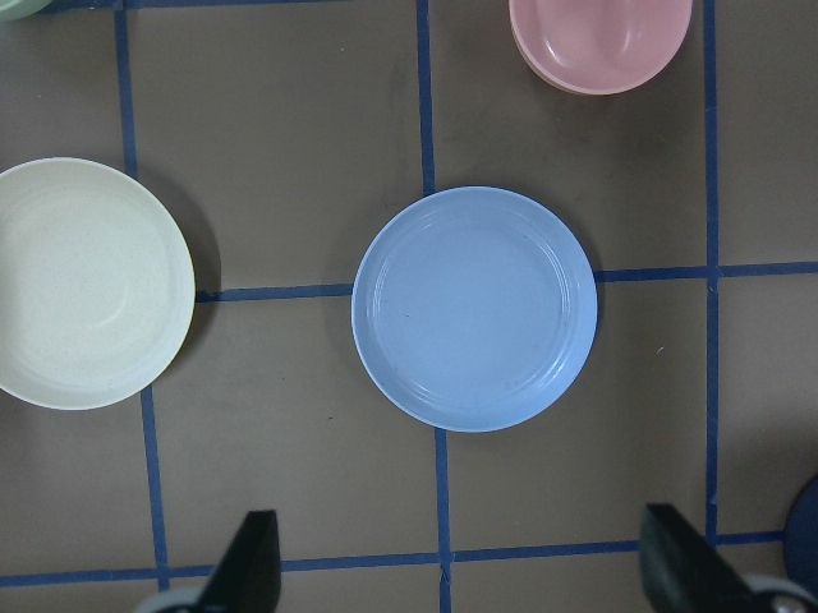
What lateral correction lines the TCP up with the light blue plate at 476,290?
1.6 inches right, more or less.
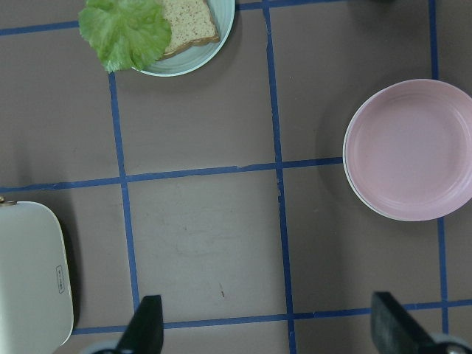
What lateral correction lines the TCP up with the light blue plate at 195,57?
3.1 inches left, more or less.
